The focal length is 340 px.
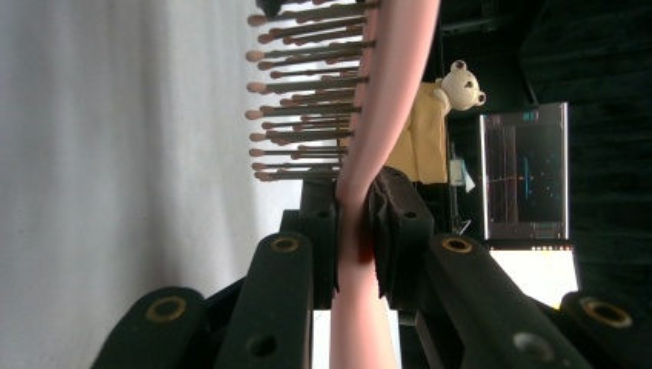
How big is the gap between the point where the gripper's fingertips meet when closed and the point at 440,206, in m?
1.080

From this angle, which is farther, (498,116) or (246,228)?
(498,116)

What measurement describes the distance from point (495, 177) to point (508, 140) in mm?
183

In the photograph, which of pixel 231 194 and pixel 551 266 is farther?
pixel 551 266

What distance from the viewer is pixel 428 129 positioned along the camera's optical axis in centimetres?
22.9

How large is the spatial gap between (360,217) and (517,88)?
76.27 inches

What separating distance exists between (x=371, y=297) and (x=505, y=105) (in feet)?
6.002

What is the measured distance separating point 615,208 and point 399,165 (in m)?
2.338

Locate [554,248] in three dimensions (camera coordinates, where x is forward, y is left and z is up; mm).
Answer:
(1505, -1038, -292)

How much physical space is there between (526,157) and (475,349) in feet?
5.790

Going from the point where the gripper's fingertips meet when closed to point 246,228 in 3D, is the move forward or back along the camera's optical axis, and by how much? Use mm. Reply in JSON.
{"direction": "forward", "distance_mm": 29}

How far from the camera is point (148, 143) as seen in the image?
3.84 inches

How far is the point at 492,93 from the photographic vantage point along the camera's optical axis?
168.8 cm

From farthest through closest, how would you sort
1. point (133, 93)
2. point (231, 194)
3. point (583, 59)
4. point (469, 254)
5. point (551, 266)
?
point (583, 59), point (551, 266), point (231, 194), point (133, 93), point (469, 254)

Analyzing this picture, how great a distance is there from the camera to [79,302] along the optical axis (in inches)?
3.08

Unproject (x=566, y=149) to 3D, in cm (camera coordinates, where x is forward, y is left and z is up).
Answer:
(151.4, -110.0, 15.5)

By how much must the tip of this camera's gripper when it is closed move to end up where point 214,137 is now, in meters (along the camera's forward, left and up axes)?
(0.013, 0.050, 0.024)

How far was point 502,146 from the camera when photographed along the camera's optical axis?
157.9 centimetres

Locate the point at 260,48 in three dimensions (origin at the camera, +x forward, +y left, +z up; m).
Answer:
(0.154, 0.030, 0.063)

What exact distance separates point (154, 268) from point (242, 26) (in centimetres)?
10.3

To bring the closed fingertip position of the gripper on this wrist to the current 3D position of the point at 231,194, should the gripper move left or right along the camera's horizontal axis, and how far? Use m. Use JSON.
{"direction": "left", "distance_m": 0.046}

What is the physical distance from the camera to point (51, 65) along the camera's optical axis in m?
0.074

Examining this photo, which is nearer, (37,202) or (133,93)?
(37,202)

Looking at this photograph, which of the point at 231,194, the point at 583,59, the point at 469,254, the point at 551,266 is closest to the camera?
the point at 469,254

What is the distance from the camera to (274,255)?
0.069m

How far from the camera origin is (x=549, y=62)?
6.476 ft

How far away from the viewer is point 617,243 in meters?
1.916
